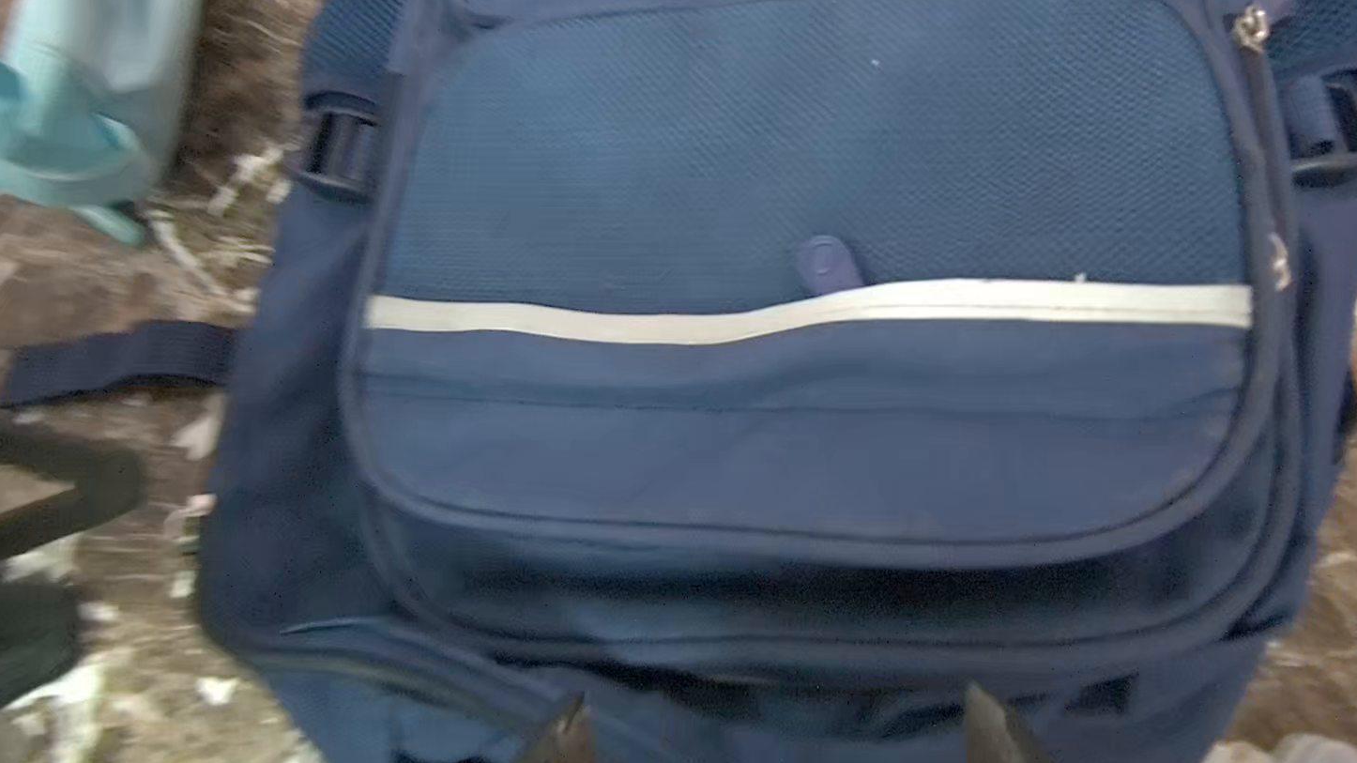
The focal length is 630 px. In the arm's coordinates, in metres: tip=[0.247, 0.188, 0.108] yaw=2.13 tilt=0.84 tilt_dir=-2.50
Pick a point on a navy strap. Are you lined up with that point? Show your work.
Navy strap: pixel (169, 351)
Spot straight below the gripper: (785, 653)
Gap right in the picture ≈ -0.244 m
Gap up in the picture ≈ 0.093 m
Picture right, in the arm's axes = (cos(yaw), sin(yaw)) = (cos(2.13), sin(2.13)) = (-0.531, 0.848)
Picture up, in the arm's axes = (-sin(yaw), cos(yaw)) = (-0.848, -0.531)
Move = gap right × picture right + gap up × picture up = -0.244 × (-0.531, 0.848) + 0.093 × (-0.848, -0.531) = (0.051, -0.256) m
Target = tip + move = (0.247, 0.188) + (0.051, -0.256) = (0.298, -0.068) m
Distance to move = √(0.051² + (-0.256)²) = 0.261 m
Lined up (within 0.02 m)? 0.261 ≥ 0.02, so no
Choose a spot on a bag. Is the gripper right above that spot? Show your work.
Bag: pixel (794, 382)
Spot straight below the gripper: (785, 653)
Gap right in the picture ≈ 0.003 m
Gap up in the picture ≈ 0.054 m
Picture right, in the arm's axes = (cos(yaw), sin(yaw)) = (cos(2.13), sin(2.13)) = (-0.531, 0.848)
Picture up, in the arm's axes = (-sin(yaw), cos(yaw)) = (-0.848, -0.531)
Move = gap right × picture right + gap up × picture up = 0.003 × (-0.531, 0.848) + 0.054 × (-0.848, -0.531) = (-0.047, -0.026) m
Target = tip + move = (0.247, 0.188) + (-0.047, -0.026) = (0.200, 0.162) m
Distance to move = √((-0.047)² + (-0.026)²) = 0.054 m
Lined up (within 0.02 m)? 0.054 ≥ 0.02, so no
